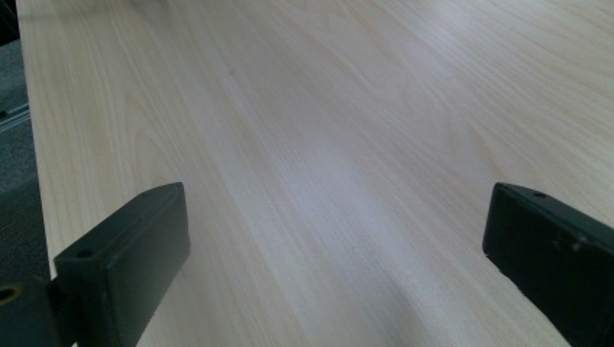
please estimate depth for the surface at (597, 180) The surface at (597, 180) sits about 17.4 centimeters away.
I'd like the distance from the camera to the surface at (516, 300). Looks like 14.8 centimeters.
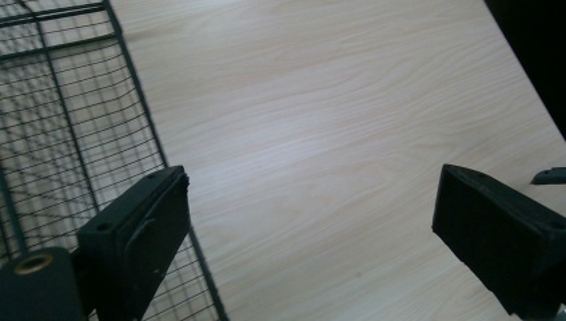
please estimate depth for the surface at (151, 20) The surface at (151, 20) sits about 33.5 centimeters away.
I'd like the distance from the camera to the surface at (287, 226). Looks like 31.2 centimeters.
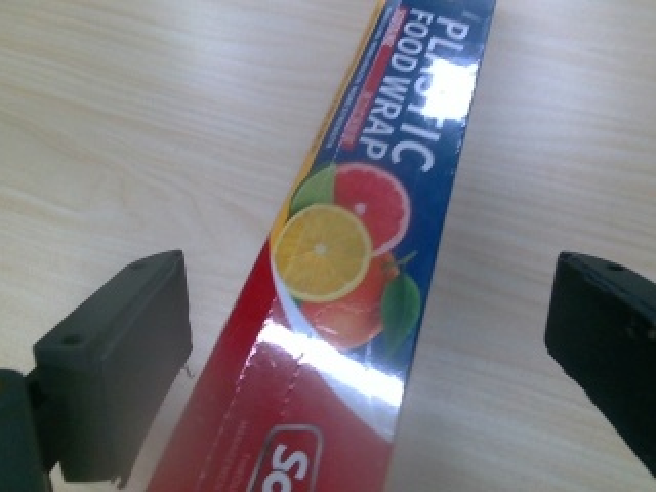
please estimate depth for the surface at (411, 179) The surface at (411, 179) sits about 14.2 centimeters away.
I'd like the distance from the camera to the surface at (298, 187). Looks like 14.0 centimeters.
